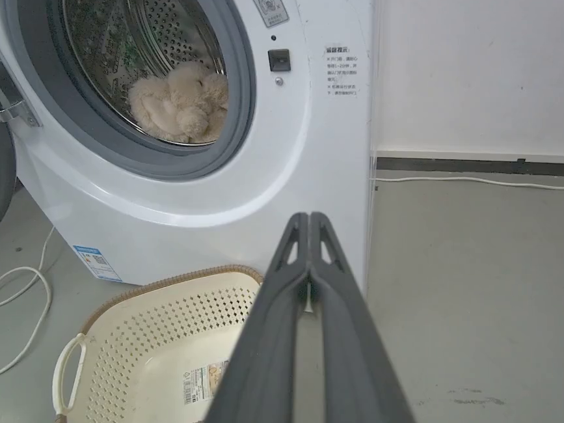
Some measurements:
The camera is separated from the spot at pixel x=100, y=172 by 21.0 inches.
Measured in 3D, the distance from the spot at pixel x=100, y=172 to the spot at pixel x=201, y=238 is 7.7 inches.
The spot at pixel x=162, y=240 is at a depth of 22.7 inches.
